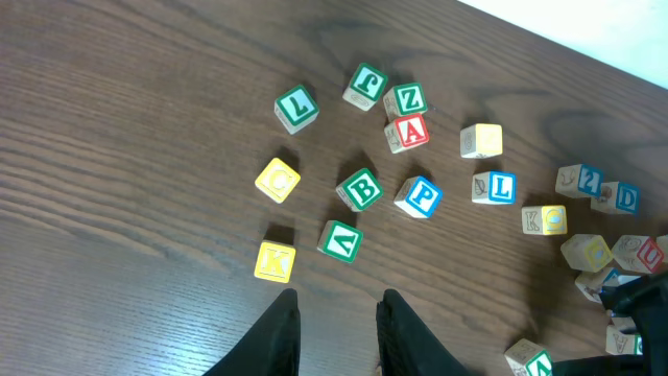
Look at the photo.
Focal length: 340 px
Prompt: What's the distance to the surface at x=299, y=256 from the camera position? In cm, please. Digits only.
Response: 32.5

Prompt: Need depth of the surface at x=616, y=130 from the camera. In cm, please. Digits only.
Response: 41.6

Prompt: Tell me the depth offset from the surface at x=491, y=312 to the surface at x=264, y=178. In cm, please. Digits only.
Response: -6.7

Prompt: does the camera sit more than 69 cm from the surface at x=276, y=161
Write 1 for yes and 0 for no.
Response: 0

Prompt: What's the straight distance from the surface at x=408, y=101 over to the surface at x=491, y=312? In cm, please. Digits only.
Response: 24.0

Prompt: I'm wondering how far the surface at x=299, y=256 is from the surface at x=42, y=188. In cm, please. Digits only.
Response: 22.8

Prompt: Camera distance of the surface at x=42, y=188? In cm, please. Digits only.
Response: 28.5

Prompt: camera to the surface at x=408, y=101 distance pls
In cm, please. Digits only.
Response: 32.9

